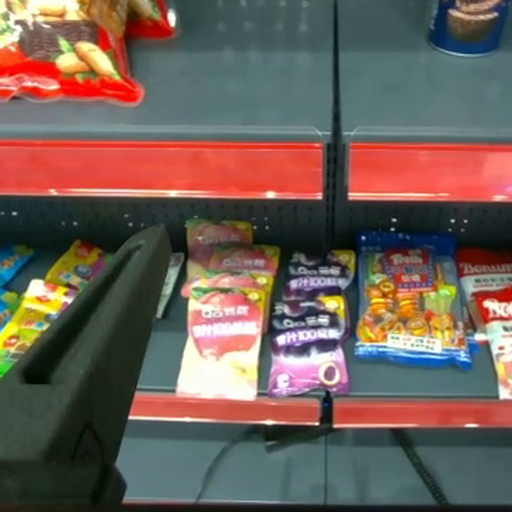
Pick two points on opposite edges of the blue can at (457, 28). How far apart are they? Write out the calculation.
Physical span ≈ 6.2 cm
Endpoints: (430, 28), (502, 28)
Span in pixels = 502 - 430 = 72 px
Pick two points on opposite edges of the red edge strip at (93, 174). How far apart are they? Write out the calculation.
Physical span ≈ 4.0 cm
Endpoints: (93, 195), (94, 141)
Span in pixels = √((94 - 93)² + (195 - 141)²) = 54 px
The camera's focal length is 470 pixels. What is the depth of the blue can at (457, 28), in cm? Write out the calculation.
Depth = focal length × physical span / span in pixels = 470 × 6.2 / 72 = 40.5 cm
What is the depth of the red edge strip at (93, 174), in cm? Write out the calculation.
Depth = focal length × physical span / span in pixels = 470 × 4.0 / 54 = 34.8 cm
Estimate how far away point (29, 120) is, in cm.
35.0
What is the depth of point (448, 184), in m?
0.336
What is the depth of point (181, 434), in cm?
95.9
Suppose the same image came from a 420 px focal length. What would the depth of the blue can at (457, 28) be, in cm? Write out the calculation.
Depth = focal length × physical span / span in pixels = 420 × 6.2 / 72 = 36.2 cm
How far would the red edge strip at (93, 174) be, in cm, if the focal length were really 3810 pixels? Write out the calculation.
Depth = focal length × physical span / span in pixels = 3810 × 4.0 / 54 = 282.2 cm
